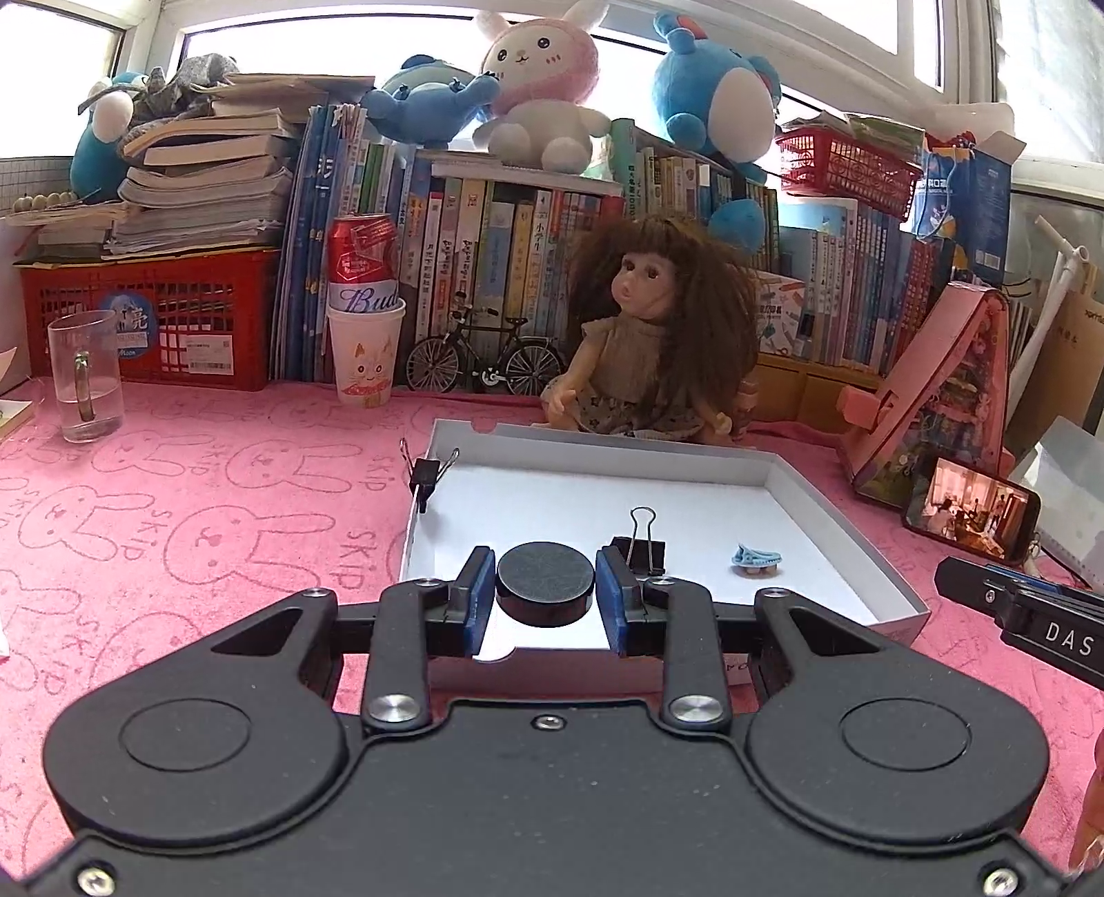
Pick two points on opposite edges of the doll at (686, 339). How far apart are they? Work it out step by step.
True size ~ 19.3 cm
Edges: (570, 314), (756, 355)
Size in the image = sqrt((756 - 570)**2 + (355 - 314)**2) = 190 px
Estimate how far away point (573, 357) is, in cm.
55.0
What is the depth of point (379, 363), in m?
0.47
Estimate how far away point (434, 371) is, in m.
0.54
